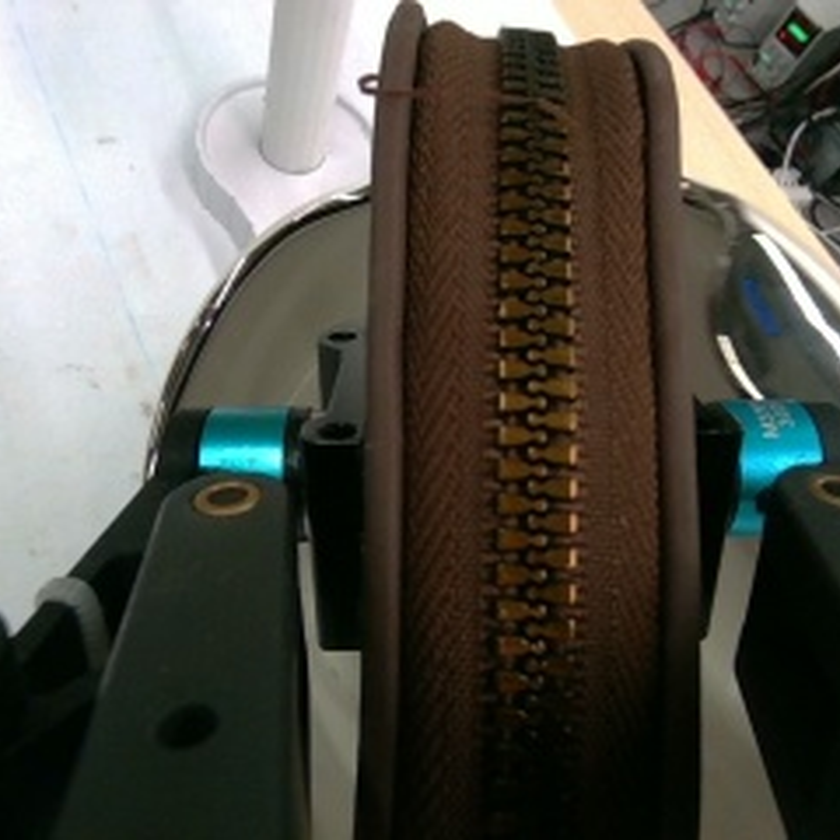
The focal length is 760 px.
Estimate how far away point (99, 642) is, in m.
0.073
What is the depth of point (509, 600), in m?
0.073
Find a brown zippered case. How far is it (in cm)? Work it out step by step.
Pixel: (530, 537)
Edge pixels: (369, 421), (691, 421)
Span in the image = 691 - 369 = 322 px
True span ≈ 3.3 cm
Depth = focal length · true span / span in the image = 760 · 3.3 / 322 = 7.8 cm
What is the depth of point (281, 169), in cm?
22.8
